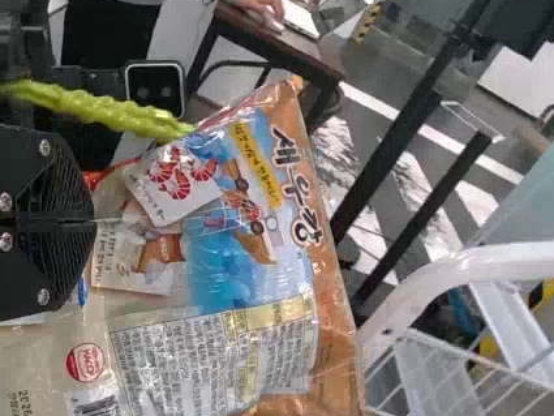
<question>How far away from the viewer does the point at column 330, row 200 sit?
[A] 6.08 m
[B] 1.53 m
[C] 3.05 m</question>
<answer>[C] 3.05 m</answer>
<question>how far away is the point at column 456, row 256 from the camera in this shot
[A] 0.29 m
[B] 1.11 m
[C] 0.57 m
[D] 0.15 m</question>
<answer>[A] 0.29 m</answer>
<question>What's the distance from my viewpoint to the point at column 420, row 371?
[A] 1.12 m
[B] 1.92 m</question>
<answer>[B] 1.92 m</answer>
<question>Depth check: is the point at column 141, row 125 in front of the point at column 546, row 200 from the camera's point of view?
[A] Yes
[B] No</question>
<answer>[A] Yes</answer>
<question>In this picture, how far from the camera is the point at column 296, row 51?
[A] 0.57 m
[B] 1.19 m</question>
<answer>[B] 1.19 m</answer>
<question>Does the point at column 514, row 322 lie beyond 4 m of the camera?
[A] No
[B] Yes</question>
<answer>[A] No</answer>
